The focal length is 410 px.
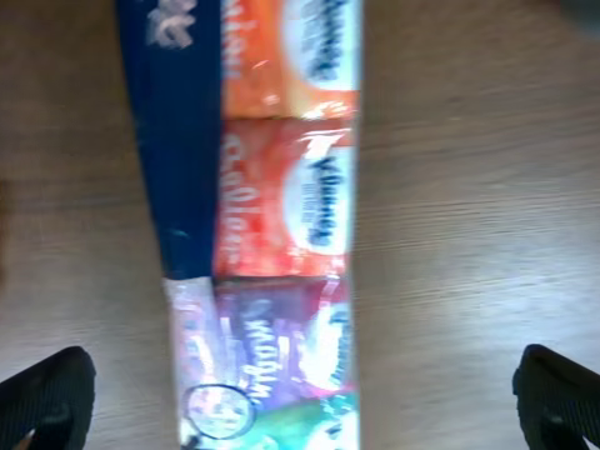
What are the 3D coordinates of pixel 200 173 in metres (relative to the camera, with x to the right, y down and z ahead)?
(-0.031, -0.016, 0.130)

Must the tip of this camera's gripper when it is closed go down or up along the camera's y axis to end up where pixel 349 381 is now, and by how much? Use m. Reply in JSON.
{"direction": "down", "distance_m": 0.028}

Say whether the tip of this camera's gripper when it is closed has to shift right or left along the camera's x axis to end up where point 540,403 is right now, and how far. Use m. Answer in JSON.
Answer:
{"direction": "right", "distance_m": 0.046}

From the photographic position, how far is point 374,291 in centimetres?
21.5

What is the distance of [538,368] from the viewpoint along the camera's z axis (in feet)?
0.271

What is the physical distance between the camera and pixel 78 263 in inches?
7.56

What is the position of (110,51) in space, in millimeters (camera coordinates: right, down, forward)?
(-77, -71, 169)

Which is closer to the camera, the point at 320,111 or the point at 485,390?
the point at 320,111

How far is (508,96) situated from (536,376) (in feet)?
0.508

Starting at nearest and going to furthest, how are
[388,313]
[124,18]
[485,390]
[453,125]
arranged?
[124,18]
[453,125]
[388,313]
[485,390]

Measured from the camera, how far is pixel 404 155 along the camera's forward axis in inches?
7.70

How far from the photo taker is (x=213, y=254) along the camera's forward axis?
136mm

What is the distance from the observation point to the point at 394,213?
204 mm

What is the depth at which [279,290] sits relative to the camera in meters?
0.142

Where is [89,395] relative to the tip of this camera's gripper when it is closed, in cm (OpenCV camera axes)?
(-5.2, 0.5, 0.0)

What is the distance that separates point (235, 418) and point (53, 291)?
0.355 ft

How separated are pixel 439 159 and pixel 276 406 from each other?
13.5 cm

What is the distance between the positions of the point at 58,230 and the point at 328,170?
0.429ft

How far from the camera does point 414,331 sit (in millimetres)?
226

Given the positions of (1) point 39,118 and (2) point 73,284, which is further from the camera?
(2) point 73,284

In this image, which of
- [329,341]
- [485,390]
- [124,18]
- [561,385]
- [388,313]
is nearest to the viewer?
[561,385]

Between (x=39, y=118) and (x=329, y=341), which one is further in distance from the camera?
(x=39, y=118)

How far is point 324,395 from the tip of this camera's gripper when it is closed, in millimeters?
70

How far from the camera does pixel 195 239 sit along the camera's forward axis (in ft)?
0.443

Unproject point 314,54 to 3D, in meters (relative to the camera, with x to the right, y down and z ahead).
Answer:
(0.005, -0.052, 0.124)

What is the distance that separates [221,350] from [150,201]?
5.7cm

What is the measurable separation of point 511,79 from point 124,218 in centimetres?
19.5
